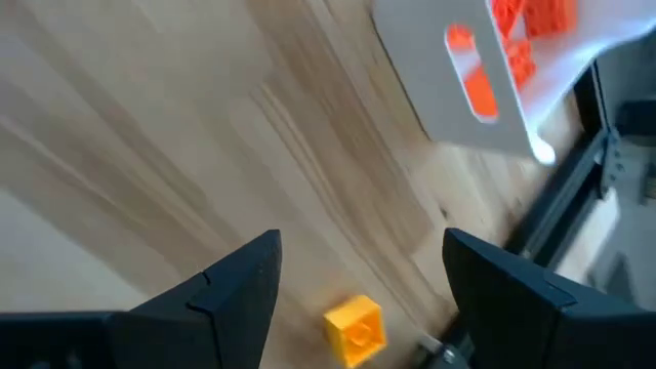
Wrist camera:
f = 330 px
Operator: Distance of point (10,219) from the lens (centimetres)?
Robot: 13.6 cm.
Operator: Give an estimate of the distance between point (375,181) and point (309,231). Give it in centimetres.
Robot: 6.2 cm.
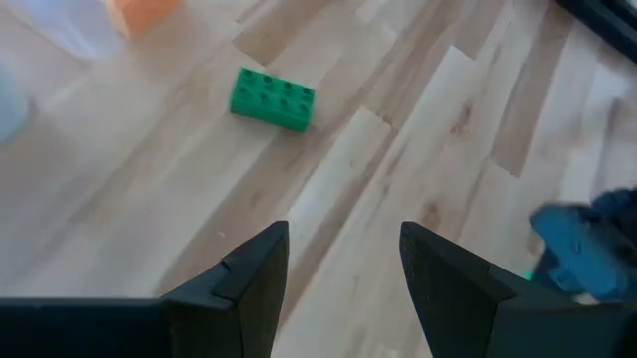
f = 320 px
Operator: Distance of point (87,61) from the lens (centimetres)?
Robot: 24.4 cm.
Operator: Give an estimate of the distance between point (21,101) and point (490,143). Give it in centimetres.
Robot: 40.3 cm.
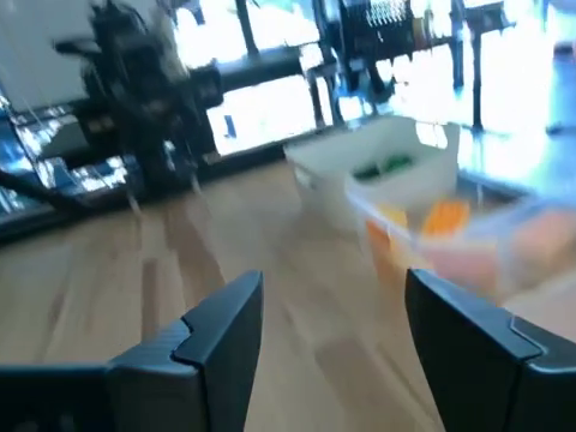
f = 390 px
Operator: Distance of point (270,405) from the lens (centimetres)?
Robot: 26.9 cm.
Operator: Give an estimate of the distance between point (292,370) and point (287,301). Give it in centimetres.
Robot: 8.0 cm.
